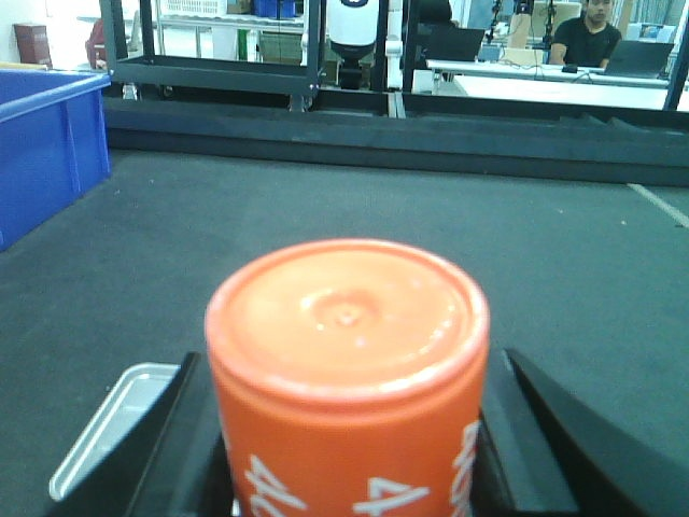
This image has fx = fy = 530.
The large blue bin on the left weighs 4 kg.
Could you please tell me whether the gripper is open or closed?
Closed around an orange object
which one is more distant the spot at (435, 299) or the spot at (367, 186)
The spot at (367, 186)
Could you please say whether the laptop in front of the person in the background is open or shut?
Open
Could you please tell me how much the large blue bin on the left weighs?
4 kg
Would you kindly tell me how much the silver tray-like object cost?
I can't tell from the photo
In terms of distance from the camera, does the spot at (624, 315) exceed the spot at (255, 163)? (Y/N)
N
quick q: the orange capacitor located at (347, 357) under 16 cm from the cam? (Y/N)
Y
